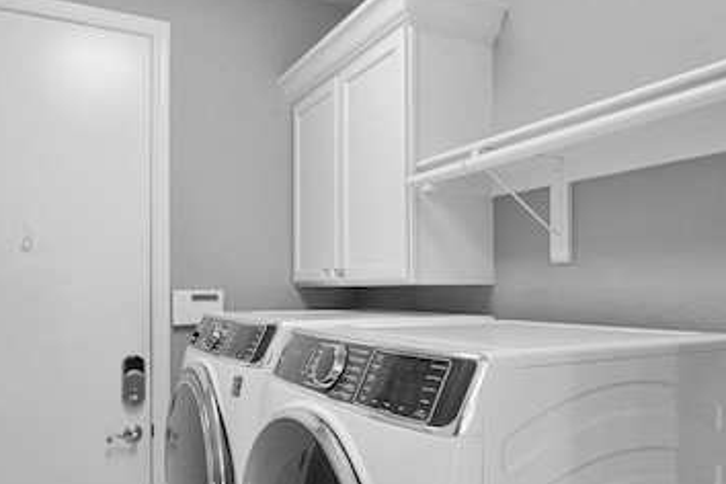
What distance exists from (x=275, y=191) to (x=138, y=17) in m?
0.80

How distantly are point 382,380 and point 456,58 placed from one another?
1.23 metres

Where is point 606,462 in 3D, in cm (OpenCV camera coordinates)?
(38, 35, 99)

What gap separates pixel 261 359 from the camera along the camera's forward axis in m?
1.51

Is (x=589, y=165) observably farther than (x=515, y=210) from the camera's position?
No

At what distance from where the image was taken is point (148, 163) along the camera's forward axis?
94.8 inches

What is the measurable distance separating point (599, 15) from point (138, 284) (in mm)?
1725

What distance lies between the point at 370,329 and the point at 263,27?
1.75 meters

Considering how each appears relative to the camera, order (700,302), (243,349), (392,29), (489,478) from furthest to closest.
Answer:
(392,29) > (243,349) > (700,302) > (489,478)

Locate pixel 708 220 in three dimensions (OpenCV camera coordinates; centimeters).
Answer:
(72, -4, 133)

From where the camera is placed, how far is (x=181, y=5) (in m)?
2.53

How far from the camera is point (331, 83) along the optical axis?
236 cm

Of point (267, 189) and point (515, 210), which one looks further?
point (267, 189)

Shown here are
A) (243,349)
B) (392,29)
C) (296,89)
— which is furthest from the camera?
(296,89)

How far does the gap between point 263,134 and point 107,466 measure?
1.37 m

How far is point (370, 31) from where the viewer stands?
2054 mm

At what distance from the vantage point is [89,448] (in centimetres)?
223

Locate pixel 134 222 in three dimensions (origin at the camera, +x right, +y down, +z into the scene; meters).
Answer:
(-0.82, -0.07, 2.36)

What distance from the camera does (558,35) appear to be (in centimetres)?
176

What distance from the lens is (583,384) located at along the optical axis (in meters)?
0.97

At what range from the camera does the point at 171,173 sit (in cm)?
246

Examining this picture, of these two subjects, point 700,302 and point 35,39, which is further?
point 35,39

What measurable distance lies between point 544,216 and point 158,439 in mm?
1569
